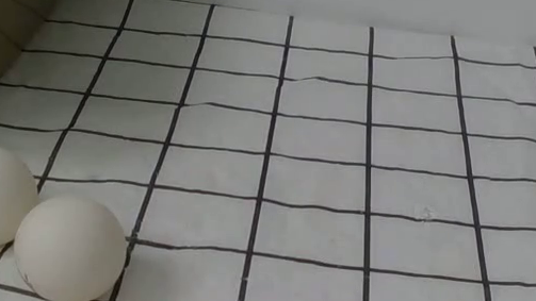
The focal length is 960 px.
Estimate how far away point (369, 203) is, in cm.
42.8
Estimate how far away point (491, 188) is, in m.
0.446
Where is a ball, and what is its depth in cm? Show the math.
Pixel: (69, 247)
Edges: (20, 225), (119, 274)
Size in pixels = √((119 - 20)² + (274 - 225)²) = 110 px
Actual size ≈ 3.9 cm
Depth = focal length × actual size / size in pixels = 960 × 3.9 / 110 = 34.0 cm
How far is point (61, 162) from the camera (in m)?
0.437
